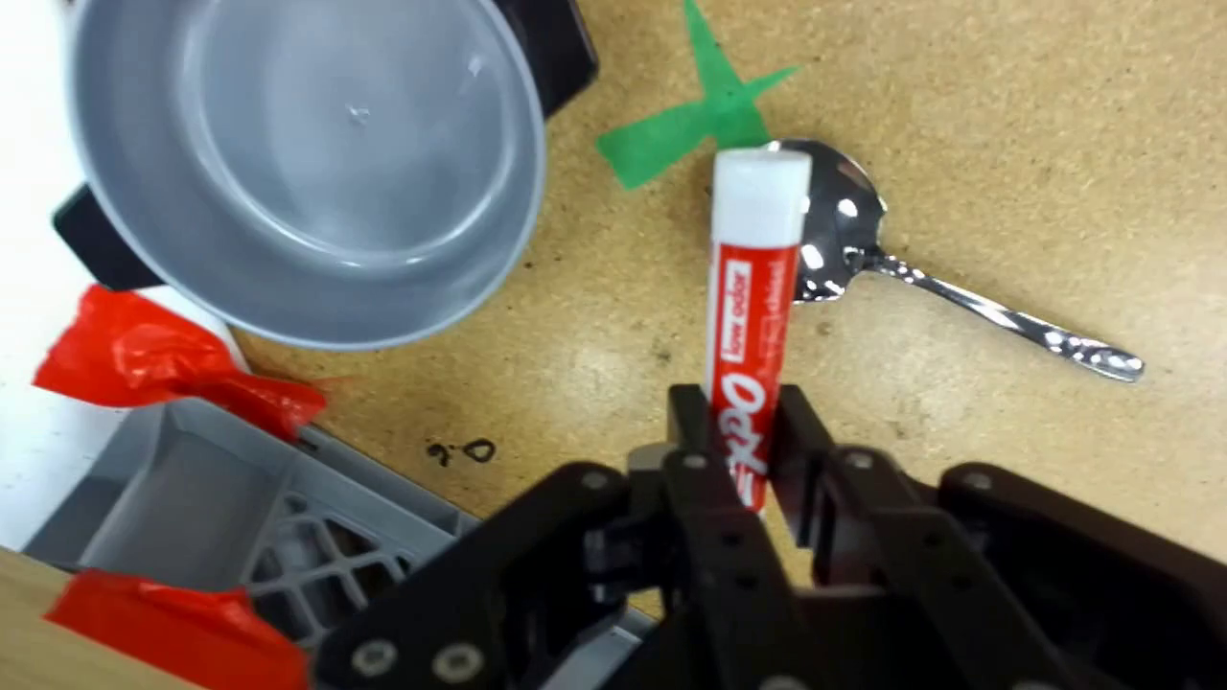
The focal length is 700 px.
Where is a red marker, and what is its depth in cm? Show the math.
Position in the image: (760, 190)
Edge pixels: (707, 324), (785, 332)
Apparent size = √((785 - 707)² + (332 - 324)²) = 78 px
Physical size ≈ 1.6 cm
Distance = focal length · physical size / apparent size = 700 · 1.6 / 78 = 14.4 cm
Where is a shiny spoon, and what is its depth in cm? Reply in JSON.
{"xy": [841, 250], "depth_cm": 27.1}
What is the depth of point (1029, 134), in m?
0.28
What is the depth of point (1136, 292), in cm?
32.0
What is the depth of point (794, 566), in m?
0.37
